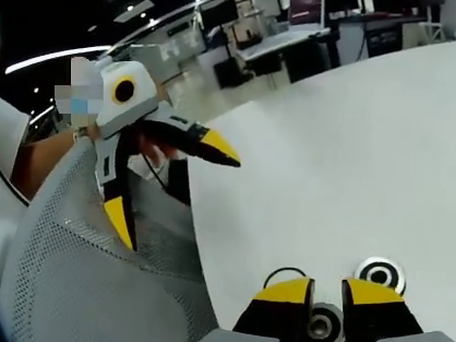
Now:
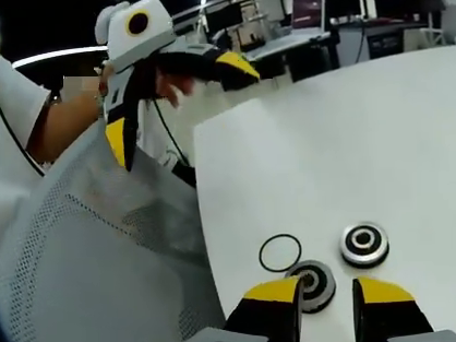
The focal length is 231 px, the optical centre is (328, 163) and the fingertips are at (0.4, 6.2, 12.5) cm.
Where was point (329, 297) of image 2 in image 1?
out of view
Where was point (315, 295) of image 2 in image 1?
out of view
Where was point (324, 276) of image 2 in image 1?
[337, 321]
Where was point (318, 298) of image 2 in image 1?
out of view
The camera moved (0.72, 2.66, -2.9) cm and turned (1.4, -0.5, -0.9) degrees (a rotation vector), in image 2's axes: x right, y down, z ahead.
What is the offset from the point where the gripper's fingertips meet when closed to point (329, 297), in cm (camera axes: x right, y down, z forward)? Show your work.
Match in image 1: out of view, so can't triangulate
Depth ≈ 15.4 cm
Right of the camera ≈ 0.1 cm
Down from the camera ≈ 10.1 cm
Offset = (right, down, depth) - fingertips = (0.1, 10.1, 15.4) - (0.4, 6.2, 12.5) = (-0.3, 3.9, 2.9) cm
Between the fingers? no
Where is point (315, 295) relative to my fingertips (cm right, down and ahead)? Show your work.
Match in image 1: out of view, so can't triangulate
Depth ≈ 15.3 cm
Right of the camera ≈ -0.9 cm
Down from the camera ≈ 9.9 cm
Offset = (right, down, depth) - fingertips = (-0.9, 9.9, 15.3) - (0.4, 6.2, 12.5) = (-1.3, 3.7, 2.8) cm
Between the fingers? no
